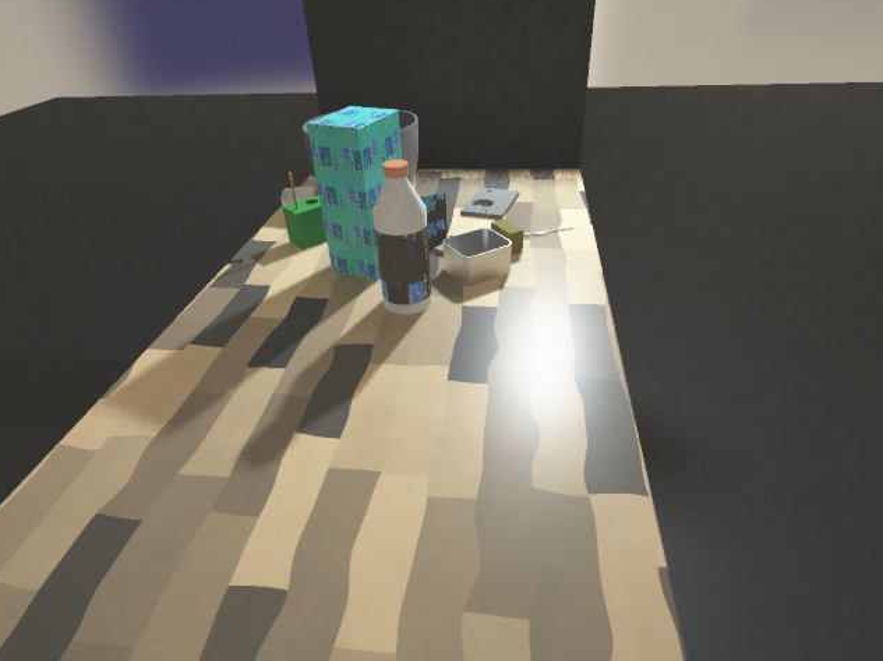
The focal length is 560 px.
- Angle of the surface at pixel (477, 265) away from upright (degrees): 0
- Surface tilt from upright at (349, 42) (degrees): 0
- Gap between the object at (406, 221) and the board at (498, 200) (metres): 0.269
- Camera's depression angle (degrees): 35
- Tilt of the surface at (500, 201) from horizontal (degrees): 0
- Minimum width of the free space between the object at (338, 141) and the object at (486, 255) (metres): 0.073
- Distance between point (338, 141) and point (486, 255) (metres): 0.252
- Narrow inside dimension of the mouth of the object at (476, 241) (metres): 0.070
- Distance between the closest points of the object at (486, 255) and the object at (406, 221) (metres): 0.054
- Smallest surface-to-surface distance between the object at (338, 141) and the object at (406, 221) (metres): 0.042
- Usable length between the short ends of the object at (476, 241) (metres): 0.080
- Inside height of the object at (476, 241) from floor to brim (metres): 0.045
